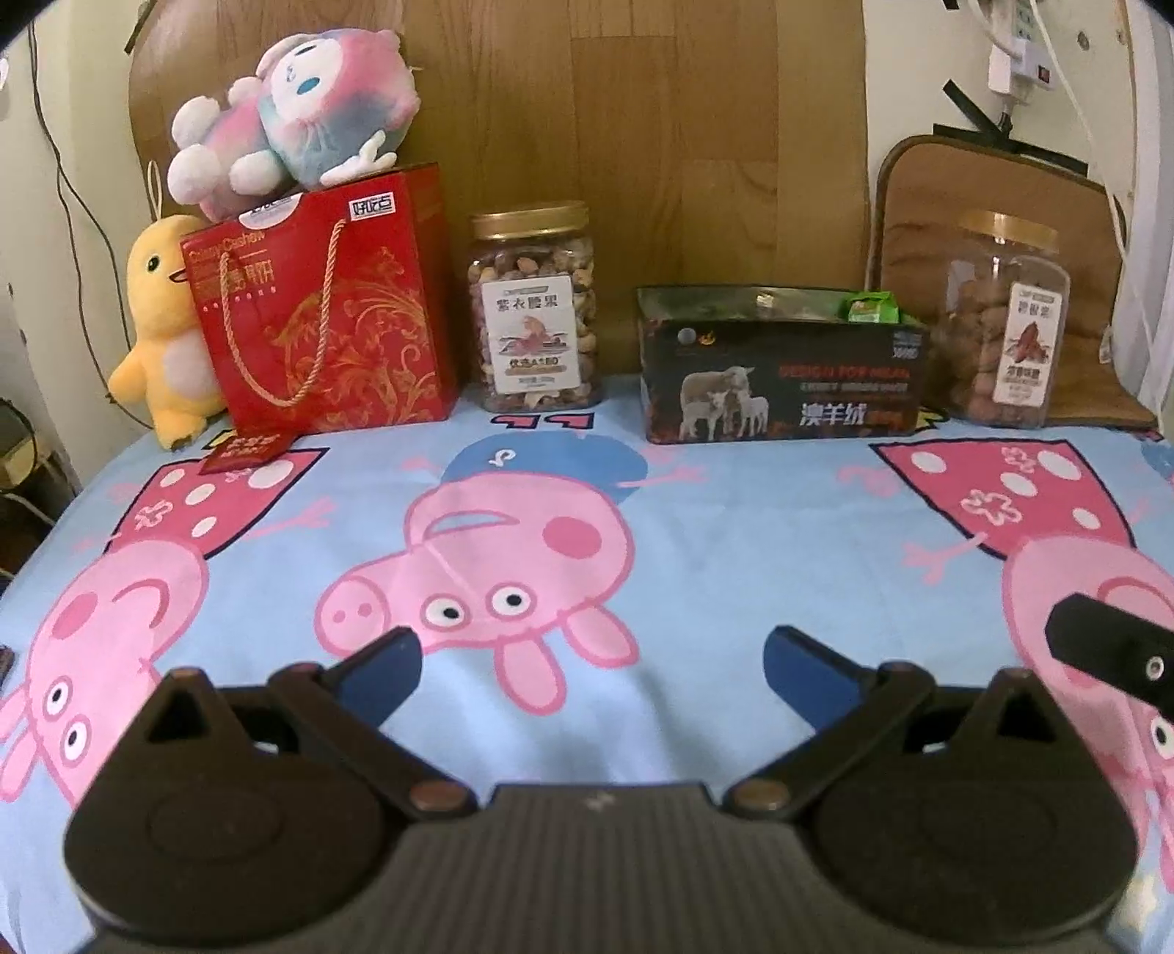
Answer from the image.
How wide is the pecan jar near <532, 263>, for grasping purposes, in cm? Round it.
Roughly 9 cm.

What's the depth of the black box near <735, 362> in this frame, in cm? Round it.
Depth: 32 cm.

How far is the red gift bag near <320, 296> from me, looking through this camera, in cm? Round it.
34 cm, roughly.

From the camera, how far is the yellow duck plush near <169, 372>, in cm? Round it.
Roughly 37 cm from the viewpoint.

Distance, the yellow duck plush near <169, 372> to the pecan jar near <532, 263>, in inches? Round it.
I get 14 in.

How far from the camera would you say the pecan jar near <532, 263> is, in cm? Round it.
Approximately 35 cm.

